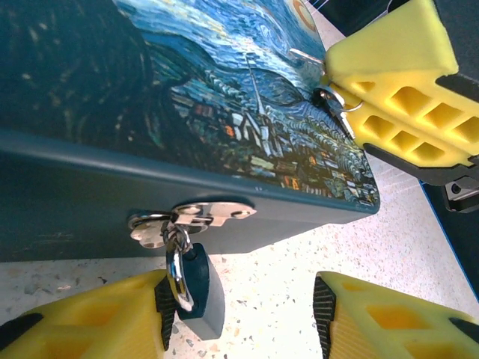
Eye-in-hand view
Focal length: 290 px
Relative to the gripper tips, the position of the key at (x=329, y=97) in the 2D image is higher.
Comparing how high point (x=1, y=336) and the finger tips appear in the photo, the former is lower.
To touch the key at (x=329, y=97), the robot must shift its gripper 3.2 centimeters to the right, 5.0 centimeters up and 4.5 centimeters forward.
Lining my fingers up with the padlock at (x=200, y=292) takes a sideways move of 1.2 centimeters to the left.
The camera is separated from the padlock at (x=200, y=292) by 8.5 centimeters.
